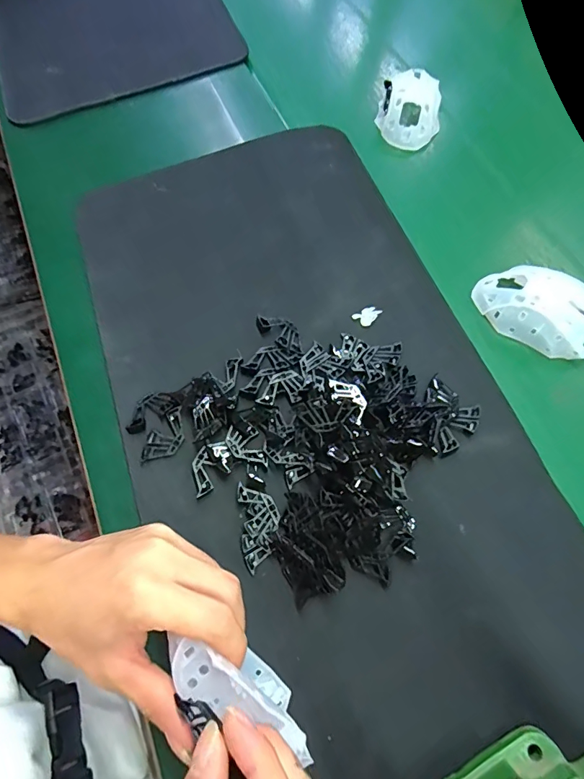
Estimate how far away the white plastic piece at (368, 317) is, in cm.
36.9
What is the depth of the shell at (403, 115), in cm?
47.1
